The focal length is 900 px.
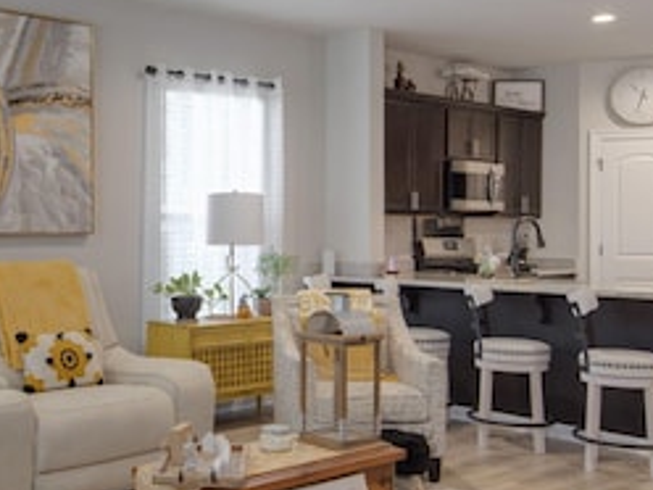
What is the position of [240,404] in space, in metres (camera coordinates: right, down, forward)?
(-0.59, 1.07, 6.09)

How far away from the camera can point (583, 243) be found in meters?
8.49

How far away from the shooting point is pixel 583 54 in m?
7.94

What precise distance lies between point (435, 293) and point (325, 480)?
3274 millimetres

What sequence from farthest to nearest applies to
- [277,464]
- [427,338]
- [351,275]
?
[351,275]
[427,338]
[277,464]

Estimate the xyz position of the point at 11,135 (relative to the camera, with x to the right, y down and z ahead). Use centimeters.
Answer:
(-174, -61, 478)

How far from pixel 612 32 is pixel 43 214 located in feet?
14.5

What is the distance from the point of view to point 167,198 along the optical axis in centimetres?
572

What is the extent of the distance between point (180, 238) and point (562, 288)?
2287mm

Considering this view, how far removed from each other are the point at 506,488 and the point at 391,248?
3.21 metres

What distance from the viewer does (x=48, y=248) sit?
16.6ft

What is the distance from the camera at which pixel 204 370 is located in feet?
15.0

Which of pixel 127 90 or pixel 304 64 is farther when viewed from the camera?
pixel 304 64

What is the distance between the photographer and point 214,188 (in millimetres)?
6023

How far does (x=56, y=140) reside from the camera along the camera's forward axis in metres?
5.00

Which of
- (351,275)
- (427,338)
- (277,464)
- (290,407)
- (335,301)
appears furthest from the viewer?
(351,275)

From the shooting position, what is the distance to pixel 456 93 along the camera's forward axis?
318 inches

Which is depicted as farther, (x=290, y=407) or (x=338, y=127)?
(x=338, y=127)

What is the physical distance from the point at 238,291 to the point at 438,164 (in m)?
2.23

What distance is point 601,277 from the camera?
8.50m

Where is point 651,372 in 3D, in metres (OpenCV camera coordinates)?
(1.58, 0.64, 4.96)

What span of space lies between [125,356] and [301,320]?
3.54 feet

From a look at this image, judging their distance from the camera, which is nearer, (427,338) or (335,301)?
(335,301)
